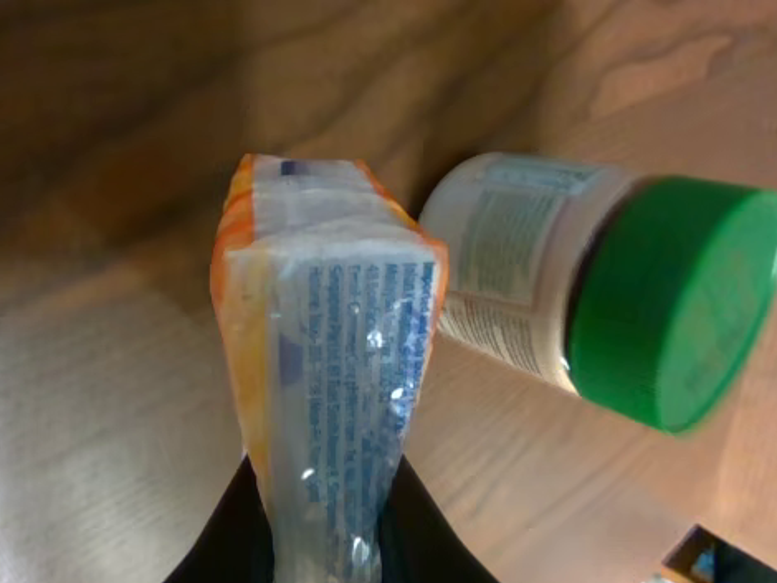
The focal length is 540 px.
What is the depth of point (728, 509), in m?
0.520
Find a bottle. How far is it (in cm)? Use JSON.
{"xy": [617, 263], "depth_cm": 12.7}
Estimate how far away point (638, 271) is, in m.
0.124
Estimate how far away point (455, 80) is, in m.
0.174
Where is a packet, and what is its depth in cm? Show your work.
Position in the image: (326, 263)
Opposite edges: (231, 371), (419, 383)
Apparent span = √((419 − 231)² + (383 − 371)²) = 188 px
Real span ≈ 2.2 cm
Depth = focal length × real span / apparent span = 540 × 2.2 / 188 = 6.3 cm
